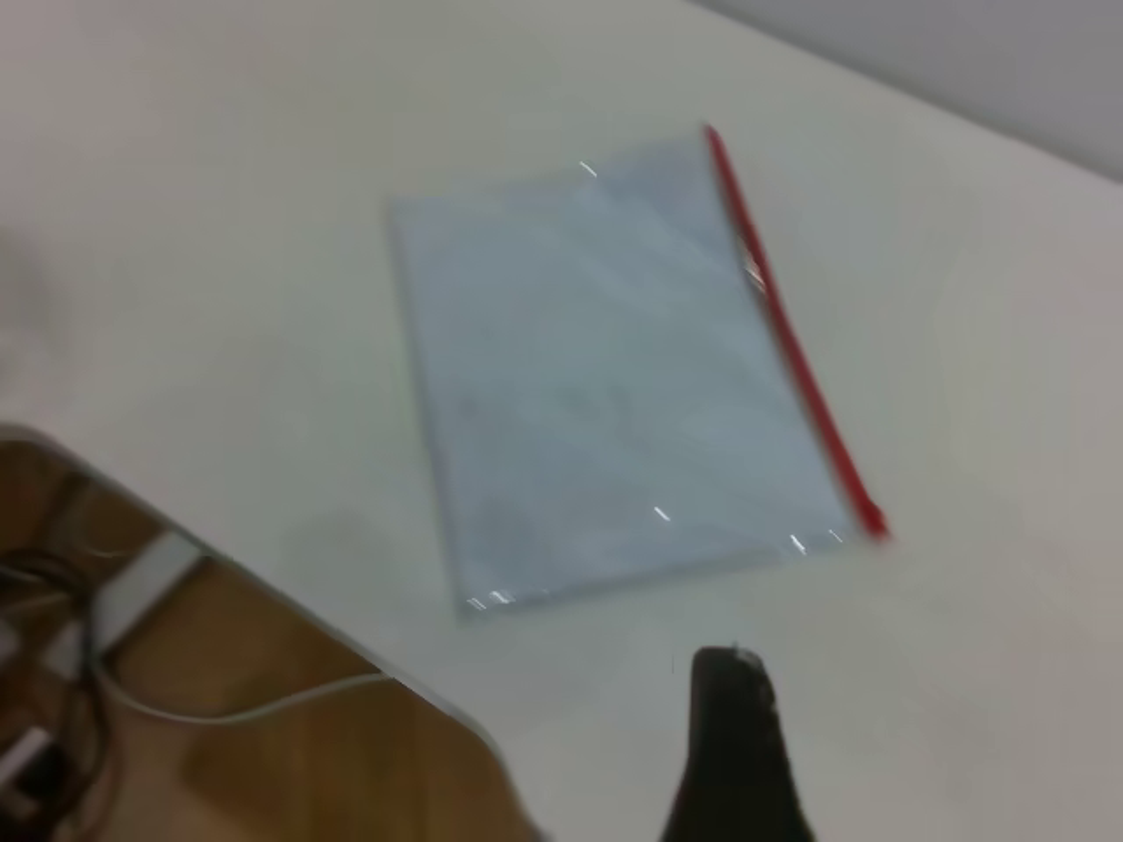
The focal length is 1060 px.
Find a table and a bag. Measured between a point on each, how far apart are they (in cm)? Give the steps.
Table: at (213, 211), depth ~ 70.4 cm
Bag: at (597, 369), depth ~ 64.1 cm
Offset across the image ~ 27.1 cm
Depth offset = 70.4 - 64.1 = 6.3 cm
Distance = sqrt(offset across the image**2 + depth offset**2) = sqrt(27.1**2 + 6.3**2) = 27.8 cm
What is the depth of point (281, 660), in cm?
132.4
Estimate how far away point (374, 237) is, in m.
0.696
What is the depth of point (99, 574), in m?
1.373
